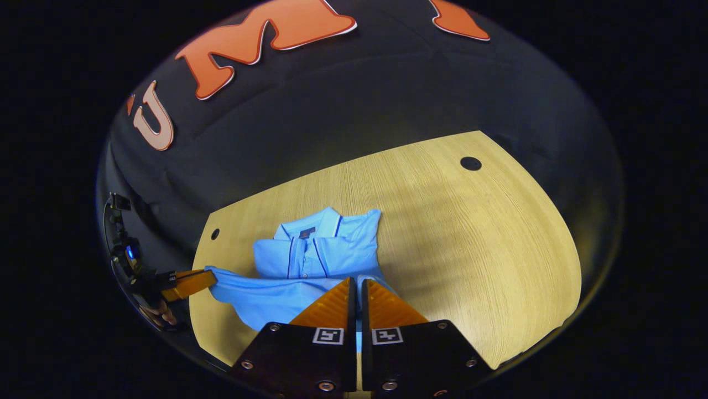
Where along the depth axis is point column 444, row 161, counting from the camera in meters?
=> About 0.374 m
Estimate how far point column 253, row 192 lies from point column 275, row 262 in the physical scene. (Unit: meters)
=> About 0.341 m
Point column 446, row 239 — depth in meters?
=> About 0.257 m
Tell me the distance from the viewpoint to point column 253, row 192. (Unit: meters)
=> About 0.531 m
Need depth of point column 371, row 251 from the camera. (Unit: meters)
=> About 0.279 m
